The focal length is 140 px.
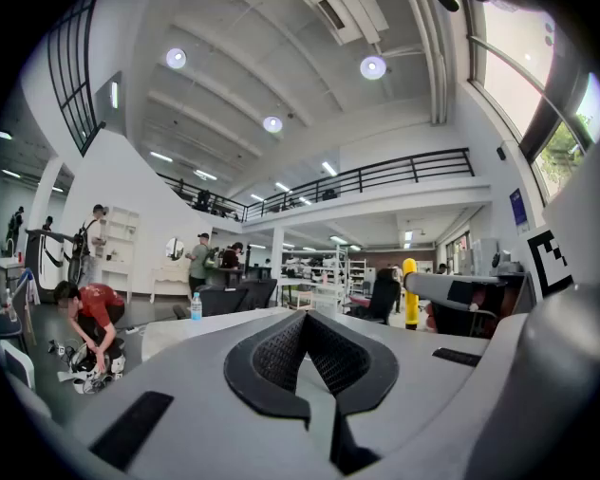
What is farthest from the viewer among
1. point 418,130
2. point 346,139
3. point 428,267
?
point 428,267

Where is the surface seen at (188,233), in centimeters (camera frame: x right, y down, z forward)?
(-293.6, -16.4, 324.7)

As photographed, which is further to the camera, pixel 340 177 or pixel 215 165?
pixel 215 165

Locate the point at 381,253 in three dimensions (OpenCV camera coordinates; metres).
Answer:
(4.063, 0.691, 6.606)

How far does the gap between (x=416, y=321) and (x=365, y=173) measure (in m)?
3.872

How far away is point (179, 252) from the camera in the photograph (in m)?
3.036

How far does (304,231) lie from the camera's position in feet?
18.967

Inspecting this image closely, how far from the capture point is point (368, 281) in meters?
6.603

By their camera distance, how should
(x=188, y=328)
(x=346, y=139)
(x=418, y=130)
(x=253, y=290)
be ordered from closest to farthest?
(x=188, y=328) < (x=253, y=290) < (x=418, y=130) < (x=346, y=139)

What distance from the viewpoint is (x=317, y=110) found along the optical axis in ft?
12.538

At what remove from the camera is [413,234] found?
3.783m

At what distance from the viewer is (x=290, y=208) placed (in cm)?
497.8

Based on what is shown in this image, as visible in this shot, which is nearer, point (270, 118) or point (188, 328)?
point (188, 328)

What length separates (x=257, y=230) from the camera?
5.094m

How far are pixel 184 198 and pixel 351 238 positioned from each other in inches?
263.06

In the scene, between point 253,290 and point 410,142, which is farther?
point 410,142

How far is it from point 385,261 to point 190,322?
298.06 inches

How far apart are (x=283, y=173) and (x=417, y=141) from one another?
17.055 feet

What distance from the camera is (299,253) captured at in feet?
13.776

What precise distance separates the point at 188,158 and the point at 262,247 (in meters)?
5.614

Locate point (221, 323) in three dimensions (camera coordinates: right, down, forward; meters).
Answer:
(-0.533, 0.570, 0.826)

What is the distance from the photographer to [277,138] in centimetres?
504.7

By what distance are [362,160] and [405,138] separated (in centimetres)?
137.6
